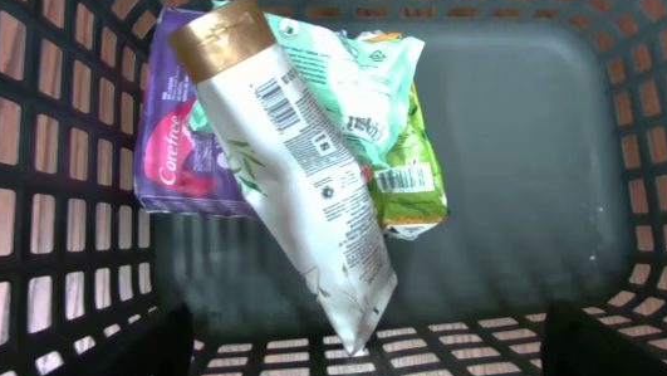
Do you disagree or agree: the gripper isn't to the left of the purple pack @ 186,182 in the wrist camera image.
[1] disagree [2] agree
2
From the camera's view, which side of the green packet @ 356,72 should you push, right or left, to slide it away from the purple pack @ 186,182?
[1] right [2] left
2
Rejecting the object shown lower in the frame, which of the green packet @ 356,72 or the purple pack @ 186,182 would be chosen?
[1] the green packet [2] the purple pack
1
